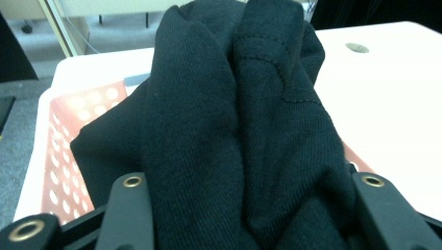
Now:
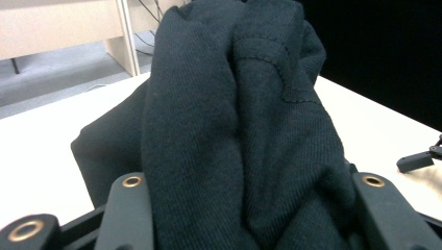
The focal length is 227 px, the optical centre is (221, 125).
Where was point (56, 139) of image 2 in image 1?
hidden
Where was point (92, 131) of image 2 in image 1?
moved
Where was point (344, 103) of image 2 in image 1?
out of view
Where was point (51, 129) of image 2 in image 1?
hidden
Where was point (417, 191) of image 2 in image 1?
out of view
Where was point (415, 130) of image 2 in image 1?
out of view
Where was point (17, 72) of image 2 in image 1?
[147, 26]
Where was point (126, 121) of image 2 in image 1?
moved
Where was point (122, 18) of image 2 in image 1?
out of view
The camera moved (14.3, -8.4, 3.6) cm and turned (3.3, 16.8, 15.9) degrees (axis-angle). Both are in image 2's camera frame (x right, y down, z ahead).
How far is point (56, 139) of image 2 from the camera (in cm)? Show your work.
Match in image 1: hidden, so can't triangulate
Depth ~ 34.1 cm
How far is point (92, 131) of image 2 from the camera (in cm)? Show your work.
Match in image 1: it moved, so can't triangulate
Depth ~ 11.7 cm
